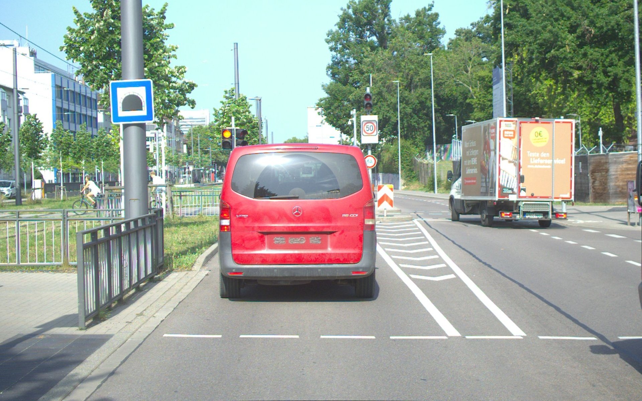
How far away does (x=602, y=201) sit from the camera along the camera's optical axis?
46513 mm

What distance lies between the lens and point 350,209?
1271cm

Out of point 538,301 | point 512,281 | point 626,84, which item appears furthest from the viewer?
point 626,84

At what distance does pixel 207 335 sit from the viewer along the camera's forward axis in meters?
10.9

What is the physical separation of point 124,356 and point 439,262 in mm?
10463

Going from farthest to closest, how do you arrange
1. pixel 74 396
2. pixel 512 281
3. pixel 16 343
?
pixel 512 281
pixel 16 343
pixel 74 396

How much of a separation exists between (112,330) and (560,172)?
2196 centimetres

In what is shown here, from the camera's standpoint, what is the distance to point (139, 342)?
408 inches

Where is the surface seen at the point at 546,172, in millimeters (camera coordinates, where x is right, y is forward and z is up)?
(6182, 31123, 642)

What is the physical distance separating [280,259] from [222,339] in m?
2.20

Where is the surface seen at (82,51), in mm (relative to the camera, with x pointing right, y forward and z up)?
(-5364, 25945, 3257)

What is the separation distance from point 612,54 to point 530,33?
463cm

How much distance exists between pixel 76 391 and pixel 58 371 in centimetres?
81

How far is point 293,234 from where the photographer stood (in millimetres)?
12688

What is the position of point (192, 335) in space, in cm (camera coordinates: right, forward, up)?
(-121, 1094, -132)

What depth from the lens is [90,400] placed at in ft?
25.5

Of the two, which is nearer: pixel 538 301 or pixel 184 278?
pixel 538 301

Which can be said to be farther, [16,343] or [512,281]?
[512,281]

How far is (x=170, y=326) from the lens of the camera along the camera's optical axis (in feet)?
37.2

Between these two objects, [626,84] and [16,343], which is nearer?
[16,343]

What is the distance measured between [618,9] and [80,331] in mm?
56900

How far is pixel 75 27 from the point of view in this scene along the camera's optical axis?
25.7 meters

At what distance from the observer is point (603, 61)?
6315 centimetres
